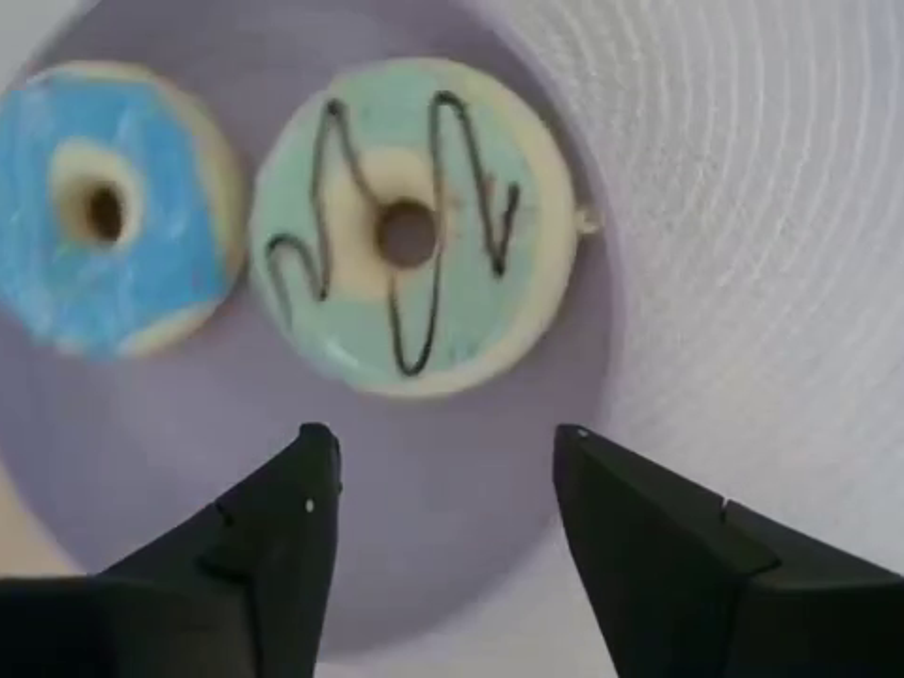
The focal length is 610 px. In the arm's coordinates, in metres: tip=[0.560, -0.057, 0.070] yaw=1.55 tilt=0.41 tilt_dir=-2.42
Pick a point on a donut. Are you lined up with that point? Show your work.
Donut: pixel (100, 172)
Going straight down, the gripper lands at: (494, 396)
Gap right in the image ≈ -0.099 m
Gap up in the image ≈ 0.061 m
Image right, in the arm's axes = (cos(yaw), sin(yaw)) = (cos(1.55), sin(1.55)) = (0.021, 1.000)
Image up, in the arm's axes = (-sin(yaw), cos(yaw)) = (-1.000, 0.021)
Move = gap right * image right + gap up * image up = -0.099 * (0.021, 1.000) + 0.061 * (-1.000, 0.021) = (-0.063, -0.098) m
Goal = tip + move = (0.560, -0.057) + (-0.063, -0.098) = (0.497, -0.155) m
Distance to move = sqrt((-0.063)^2 + (-0.098)^2) = 0.117 m
Lined up (within 0.02 m)? 0.117 >= 0.02, so no
